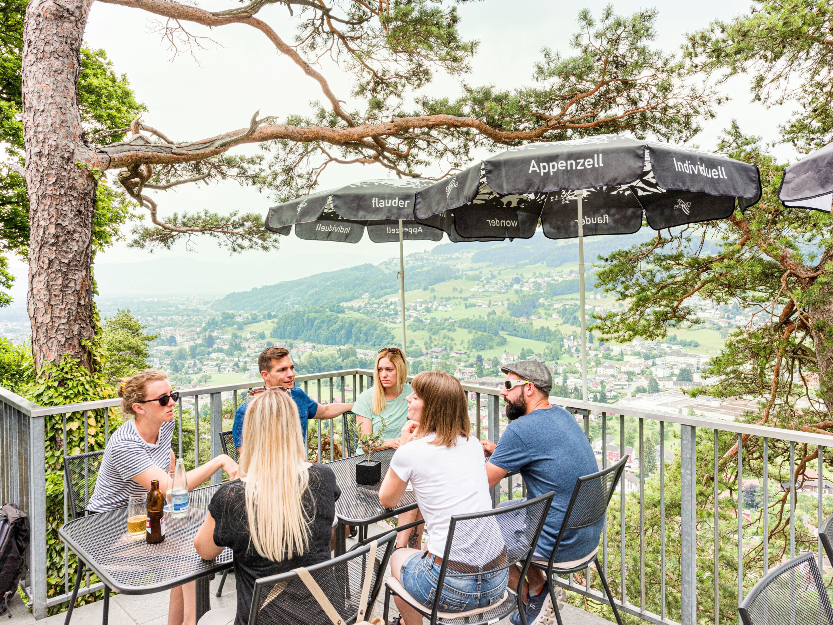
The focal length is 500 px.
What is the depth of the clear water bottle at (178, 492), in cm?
221.1
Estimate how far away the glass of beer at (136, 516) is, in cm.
201.0
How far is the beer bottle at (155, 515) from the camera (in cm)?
197.9
